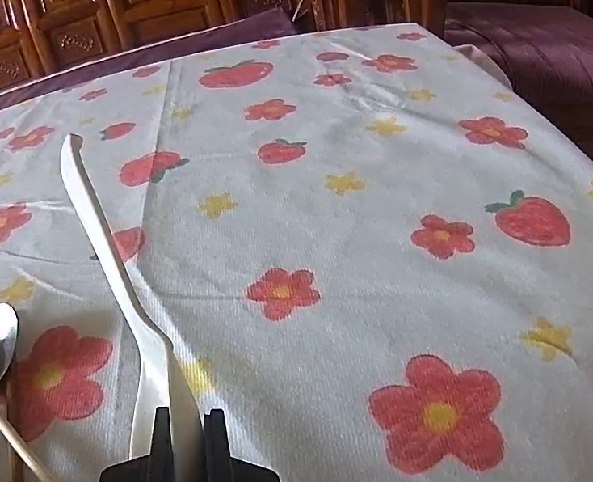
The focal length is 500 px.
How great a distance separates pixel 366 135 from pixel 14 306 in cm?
27.0

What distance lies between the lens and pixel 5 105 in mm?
978

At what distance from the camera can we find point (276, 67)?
508mm

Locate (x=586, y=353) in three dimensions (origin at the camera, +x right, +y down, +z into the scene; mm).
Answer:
(136, 45, 196)

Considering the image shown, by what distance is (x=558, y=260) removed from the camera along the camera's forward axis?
0.801 ft

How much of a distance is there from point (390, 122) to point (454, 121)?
2.03 inches

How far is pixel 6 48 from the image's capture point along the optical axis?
1.095 m

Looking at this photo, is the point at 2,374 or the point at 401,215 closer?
the point at 2,374

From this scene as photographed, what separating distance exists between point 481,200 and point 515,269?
2.39 inches

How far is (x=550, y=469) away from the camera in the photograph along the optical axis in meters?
0.158

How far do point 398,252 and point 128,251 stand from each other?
6.10 inches

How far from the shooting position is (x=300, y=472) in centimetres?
16.9

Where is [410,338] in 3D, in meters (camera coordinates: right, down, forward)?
(0.051, 0.042, 0.215)

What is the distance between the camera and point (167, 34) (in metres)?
1.142

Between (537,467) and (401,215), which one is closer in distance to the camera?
(537,467)

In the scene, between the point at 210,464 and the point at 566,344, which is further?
the point at 566,344

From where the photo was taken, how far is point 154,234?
0.968 feet
